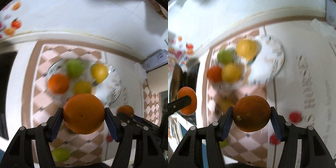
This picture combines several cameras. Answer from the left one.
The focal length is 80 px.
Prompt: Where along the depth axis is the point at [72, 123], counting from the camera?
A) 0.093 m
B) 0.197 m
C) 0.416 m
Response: A) 0.093 m

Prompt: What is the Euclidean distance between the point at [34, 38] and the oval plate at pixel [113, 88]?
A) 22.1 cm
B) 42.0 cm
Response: B) 42.0 cm

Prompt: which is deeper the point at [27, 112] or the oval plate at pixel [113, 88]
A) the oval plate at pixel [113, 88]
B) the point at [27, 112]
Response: A) the oval plate at pixel [113, 88]

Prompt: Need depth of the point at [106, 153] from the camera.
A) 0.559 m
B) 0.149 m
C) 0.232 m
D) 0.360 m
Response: C) 0.232 m

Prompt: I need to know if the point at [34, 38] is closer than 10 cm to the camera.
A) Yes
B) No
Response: B) No

